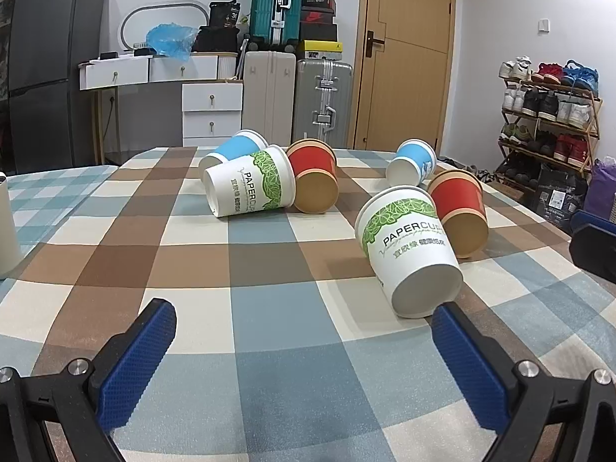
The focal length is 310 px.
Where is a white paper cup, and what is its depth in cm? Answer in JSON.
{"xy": [404, 240], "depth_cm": 19.8}
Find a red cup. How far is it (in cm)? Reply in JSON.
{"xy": [456, 193], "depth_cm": 29.1}
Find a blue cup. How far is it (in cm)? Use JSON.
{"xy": [245, 143], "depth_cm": 40.1}
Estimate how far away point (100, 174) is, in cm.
69.0
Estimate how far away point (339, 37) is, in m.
2.06
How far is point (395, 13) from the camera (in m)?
2.05
